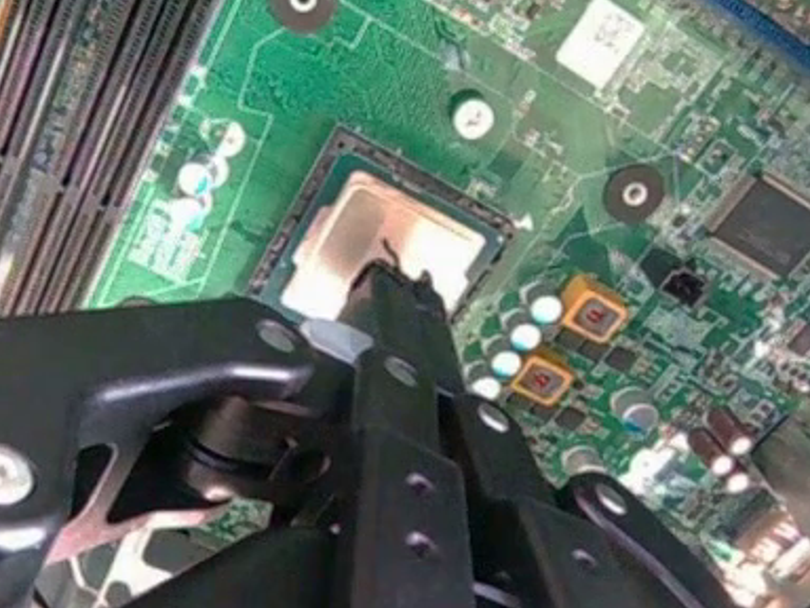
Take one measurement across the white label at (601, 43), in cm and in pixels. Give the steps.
Actual span ≈ 1.1 cm
Edge pixels: (576, 26), (625, 59)
Span in pixels = √((625 − 576)² + (59 − 26)²) = 59 px
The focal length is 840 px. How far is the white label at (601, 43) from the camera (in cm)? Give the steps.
Distance from the camera = focal length × actual span ÷ span in pixels = 840 × 1.1 ÷ 59 = 15.7 cm
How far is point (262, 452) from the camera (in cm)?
11.1
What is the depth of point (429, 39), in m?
0.153
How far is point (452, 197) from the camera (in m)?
0.167
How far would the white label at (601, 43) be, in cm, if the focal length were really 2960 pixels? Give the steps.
Distance from the camera = focal length × actual span ÷ span in pixels = 2960 × 1.1 ÷ 59 = 55.2 cm
